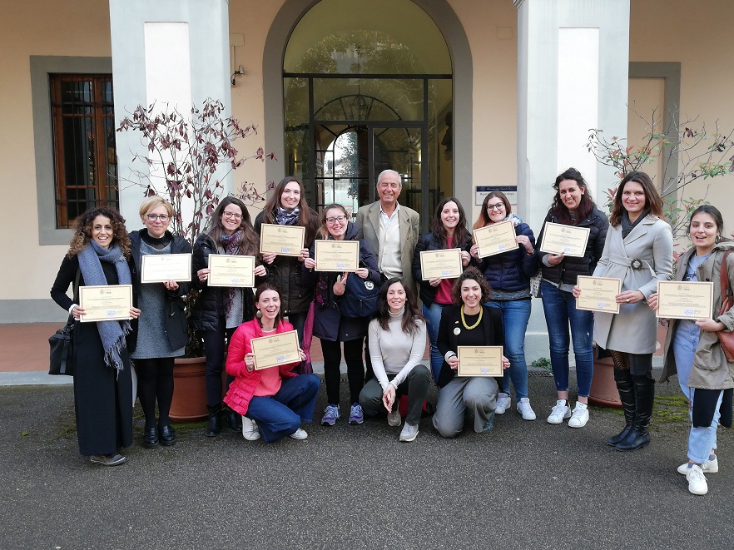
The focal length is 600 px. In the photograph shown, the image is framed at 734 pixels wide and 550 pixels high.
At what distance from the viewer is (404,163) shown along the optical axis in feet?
30.8

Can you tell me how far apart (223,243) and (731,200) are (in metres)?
8.16

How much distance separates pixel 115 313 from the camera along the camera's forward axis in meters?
3.98

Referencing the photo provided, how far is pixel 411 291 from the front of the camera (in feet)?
15.8

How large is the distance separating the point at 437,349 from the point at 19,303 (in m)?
6.93

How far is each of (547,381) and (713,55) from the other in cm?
642

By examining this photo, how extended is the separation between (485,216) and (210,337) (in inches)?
92.7

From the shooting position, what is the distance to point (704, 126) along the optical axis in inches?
345

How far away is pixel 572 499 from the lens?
353cm

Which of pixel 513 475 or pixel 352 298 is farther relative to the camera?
pixel 352 298

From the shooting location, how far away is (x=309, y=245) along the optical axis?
4.78 meters

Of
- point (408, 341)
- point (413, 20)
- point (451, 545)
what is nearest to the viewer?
point (451, 545)

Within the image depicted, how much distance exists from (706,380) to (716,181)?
6804mm

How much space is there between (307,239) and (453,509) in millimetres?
2302

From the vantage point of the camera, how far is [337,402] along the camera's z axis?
4948 mm

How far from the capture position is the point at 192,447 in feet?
14.7

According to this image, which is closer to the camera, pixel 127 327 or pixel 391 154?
pixel 127 327

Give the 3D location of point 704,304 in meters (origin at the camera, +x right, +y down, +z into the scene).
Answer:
(1.98, 0.18, 3.43)

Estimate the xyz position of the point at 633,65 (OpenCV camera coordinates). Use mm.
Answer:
(4039, -3175, 8890)

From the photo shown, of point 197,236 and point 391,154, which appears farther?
point 391,154

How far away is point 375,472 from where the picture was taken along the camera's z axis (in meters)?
3.96

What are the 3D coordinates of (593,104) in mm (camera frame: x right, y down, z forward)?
(2297, -1727, 5967)

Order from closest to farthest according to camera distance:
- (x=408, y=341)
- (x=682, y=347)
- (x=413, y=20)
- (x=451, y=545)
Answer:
(x=451, y=545)
(x=682, y=347)
(x=408, y=341)
(x=413, y=20)
